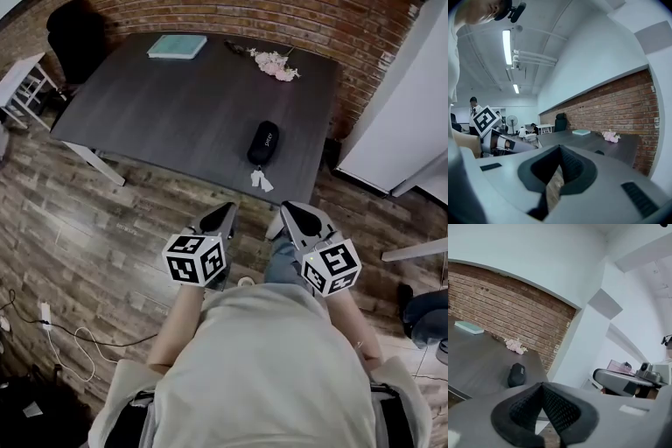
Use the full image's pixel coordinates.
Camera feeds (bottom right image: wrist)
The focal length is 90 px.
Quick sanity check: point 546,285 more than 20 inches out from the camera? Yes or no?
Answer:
yes
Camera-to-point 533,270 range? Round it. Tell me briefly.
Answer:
Looks like 30 inches.
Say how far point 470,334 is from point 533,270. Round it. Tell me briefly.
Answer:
Straight line: 34 inches.
